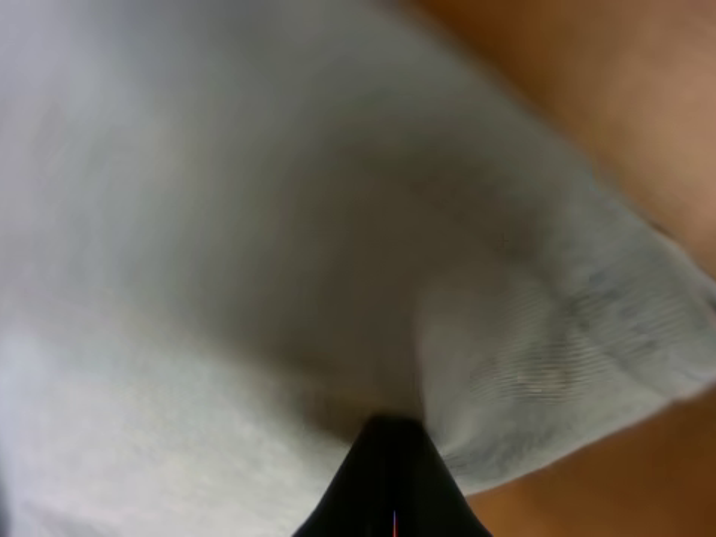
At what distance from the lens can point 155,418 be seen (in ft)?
0.33

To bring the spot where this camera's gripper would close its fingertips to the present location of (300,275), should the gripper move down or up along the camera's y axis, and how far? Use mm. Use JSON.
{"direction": "up", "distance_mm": 33}

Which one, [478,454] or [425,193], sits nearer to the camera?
[425,193]

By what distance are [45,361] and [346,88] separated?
80mm

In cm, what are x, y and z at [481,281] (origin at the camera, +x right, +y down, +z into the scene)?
(1.9, 0.2, 7.2)

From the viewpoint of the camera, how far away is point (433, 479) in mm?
66

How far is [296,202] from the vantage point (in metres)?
0.07

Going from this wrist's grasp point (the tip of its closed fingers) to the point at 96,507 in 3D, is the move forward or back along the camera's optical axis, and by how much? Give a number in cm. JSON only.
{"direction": "forward", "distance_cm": 3.0}

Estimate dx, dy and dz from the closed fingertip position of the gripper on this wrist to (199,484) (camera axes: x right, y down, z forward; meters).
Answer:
(-0.043, 0.014, 0.017)

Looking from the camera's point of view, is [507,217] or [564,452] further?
[564,452]

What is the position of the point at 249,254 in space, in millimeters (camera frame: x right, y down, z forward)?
(-16, -2, 76)

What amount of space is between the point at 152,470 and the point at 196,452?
14 mm

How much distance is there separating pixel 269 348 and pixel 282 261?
18mm

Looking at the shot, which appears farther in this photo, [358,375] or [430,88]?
[358,375]

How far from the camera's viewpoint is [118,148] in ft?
0.23

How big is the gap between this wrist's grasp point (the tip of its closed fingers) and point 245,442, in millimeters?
31

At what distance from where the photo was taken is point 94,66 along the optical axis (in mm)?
64

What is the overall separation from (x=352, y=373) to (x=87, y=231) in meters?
0.05

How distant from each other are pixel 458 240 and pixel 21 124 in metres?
0.06

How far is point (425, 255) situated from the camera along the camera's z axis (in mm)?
71

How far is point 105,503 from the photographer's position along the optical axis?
12.3 cm

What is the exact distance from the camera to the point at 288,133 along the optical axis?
2.55 inches

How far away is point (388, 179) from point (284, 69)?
0.062ft

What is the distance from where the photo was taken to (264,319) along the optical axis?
82 mm

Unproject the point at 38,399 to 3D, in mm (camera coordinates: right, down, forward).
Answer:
(-65, 27, 104)
